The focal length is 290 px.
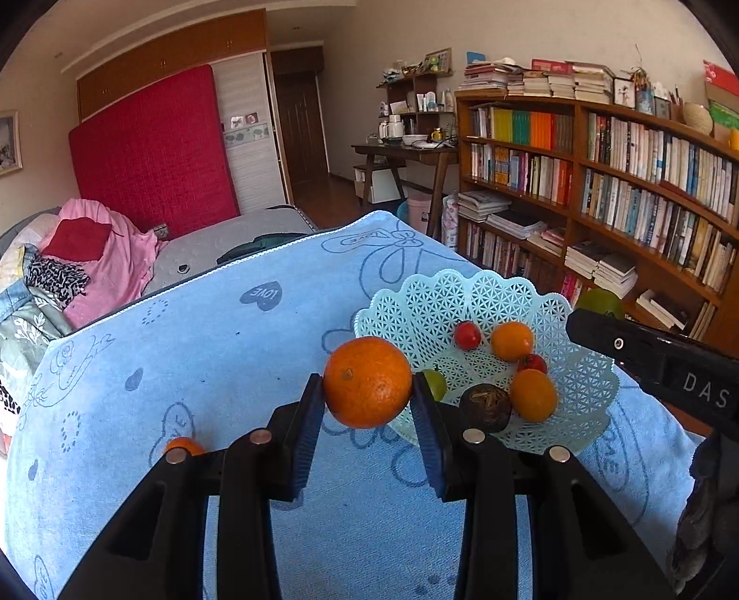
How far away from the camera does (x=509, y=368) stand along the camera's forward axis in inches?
9.58

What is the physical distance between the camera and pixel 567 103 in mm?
791

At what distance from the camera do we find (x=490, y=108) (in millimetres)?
1305

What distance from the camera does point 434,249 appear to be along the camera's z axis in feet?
1.473

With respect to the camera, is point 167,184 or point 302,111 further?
point 302,111

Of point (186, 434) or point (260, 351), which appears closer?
point (186, 434)

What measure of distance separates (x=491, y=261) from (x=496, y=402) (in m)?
1.737

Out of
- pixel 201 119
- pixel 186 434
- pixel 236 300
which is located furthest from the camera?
pixel 201 119

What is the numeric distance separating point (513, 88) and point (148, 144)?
3086 millimetres

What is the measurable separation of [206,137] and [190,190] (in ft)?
1.848

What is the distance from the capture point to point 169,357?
0.980ft

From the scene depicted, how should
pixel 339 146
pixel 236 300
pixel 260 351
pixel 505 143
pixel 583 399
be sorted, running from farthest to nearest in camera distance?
1. pixel 339 146
2. pixel 505 143
3. pixel 236 300
4. pixel 260 351
5. pixel 583 399

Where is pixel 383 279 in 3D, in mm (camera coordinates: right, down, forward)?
(19, -28, 390)

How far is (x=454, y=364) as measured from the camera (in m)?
0.256

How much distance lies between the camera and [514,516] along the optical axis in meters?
0.046

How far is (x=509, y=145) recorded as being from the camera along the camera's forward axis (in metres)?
1.254

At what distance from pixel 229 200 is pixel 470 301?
9.815 ft

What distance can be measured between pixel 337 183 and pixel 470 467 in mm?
4827

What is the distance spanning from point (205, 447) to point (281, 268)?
0.311m

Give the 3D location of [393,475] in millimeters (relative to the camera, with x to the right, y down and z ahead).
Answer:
(17, 126, 182)

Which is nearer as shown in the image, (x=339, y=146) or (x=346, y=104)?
(x=346, y=104)

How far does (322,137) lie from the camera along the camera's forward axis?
193.67 inches

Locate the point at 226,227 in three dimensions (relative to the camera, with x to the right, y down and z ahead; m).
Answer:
(-1.025, -0.525, 1.879)
